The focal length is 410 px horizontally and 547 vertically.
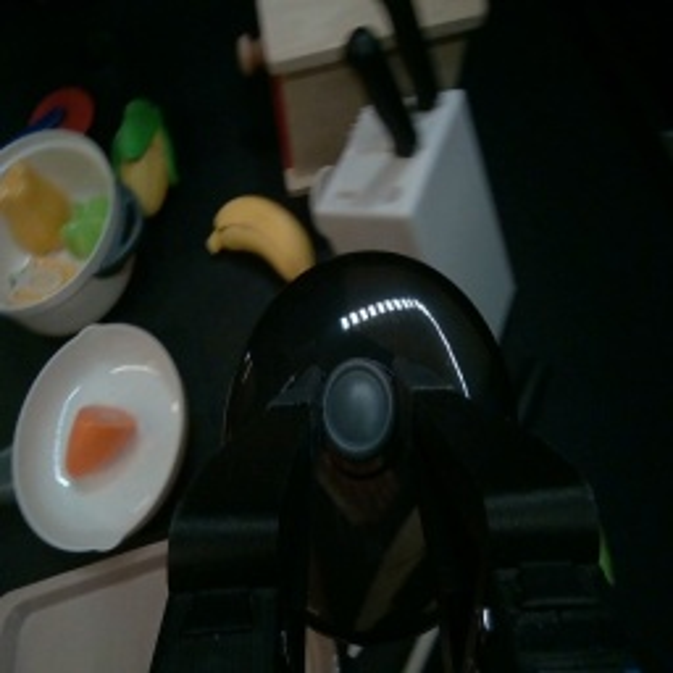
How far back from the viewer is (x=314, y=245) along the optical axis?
1.180 ft

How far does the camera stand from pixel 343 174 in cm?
23.8

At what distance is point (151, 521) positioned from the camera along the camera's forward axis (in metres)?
0.292

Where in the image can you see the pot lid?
[364, 398]

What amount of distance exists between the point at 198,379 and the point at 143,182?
146 millimetres

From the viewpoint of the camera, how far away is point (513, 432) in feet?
0.299

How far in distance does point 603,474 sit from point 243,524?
296mm

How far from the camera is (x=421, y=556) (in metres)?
0.130

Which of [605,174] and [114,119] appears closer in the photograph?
[605,174]

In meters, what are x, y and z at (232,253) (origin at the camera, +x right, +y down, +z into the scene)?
(-0.091, -0.056, 0.365)

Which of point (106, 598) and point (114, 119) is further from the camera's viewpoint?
point (114, 119)

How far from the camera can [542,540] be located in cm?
7.1

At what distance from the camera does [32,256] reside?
0.363 metres

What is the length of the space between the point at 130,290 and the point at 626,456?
0.401m

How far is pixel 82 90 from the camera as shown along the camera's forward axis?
445 mm

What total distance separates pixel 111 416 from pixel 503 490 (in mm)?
298

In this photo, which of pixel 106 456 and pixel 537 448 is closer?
pixel 537 448

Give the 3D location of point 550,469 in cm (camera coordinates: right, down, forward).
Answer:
(4.1, 1.9, 7.8)
